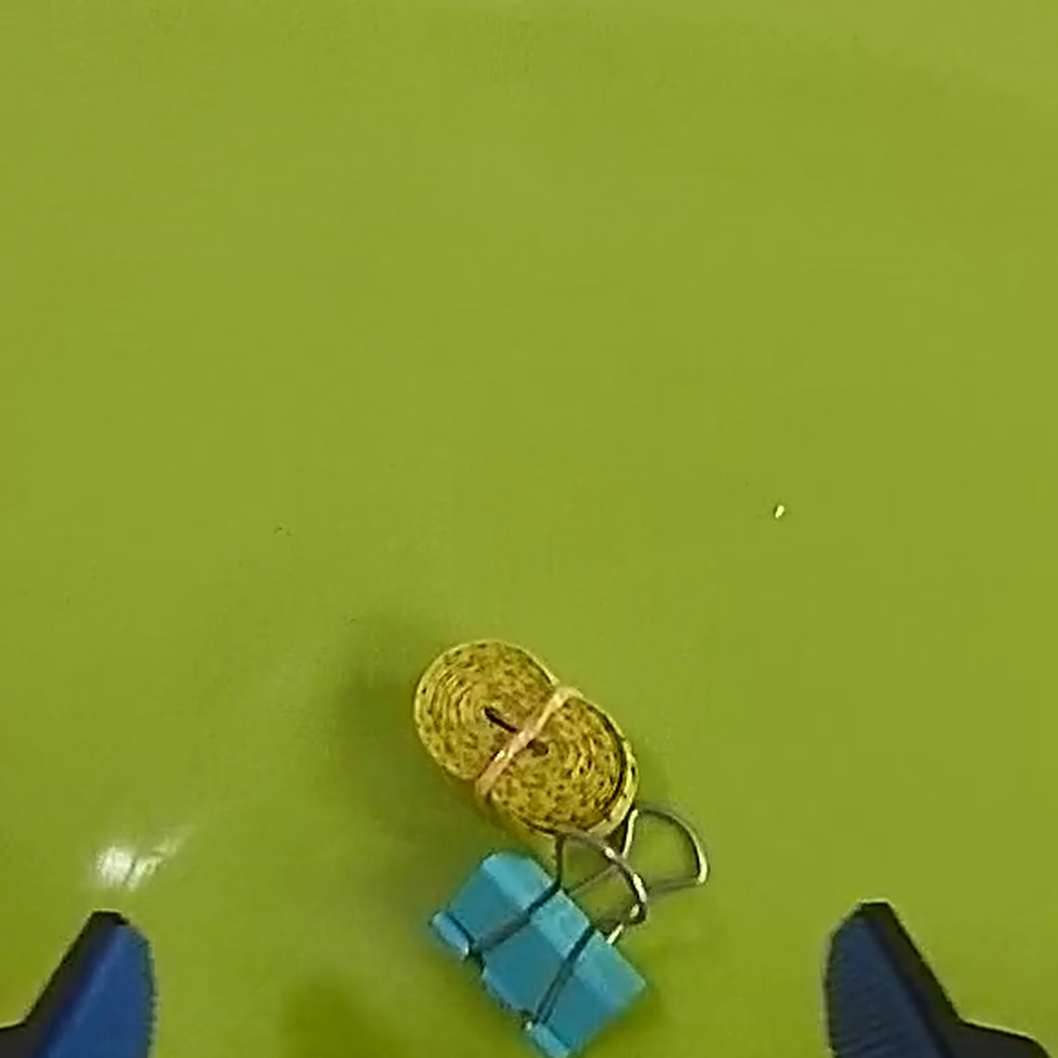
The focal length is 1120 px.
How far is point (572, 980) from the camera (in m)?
0.132
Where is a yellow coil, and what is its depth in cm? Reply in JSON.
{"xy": [529, 742], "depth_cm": 13.8}
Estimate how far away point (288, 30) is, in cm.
20.2
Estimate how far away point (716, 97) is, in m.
0.182
